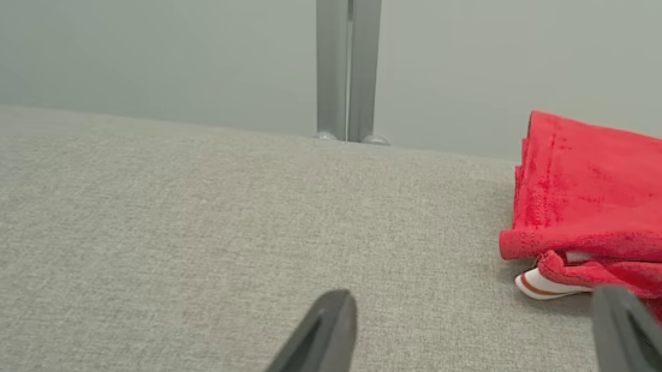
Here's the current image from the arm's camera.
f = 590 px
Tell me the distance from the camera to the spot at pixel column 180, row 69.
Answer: About 80.4 centimetres.
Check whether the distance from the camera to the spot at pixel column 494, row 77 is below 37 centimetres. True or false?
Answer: False.
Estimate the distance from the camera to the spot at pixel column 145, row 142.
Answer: About 44.6 centimetres.
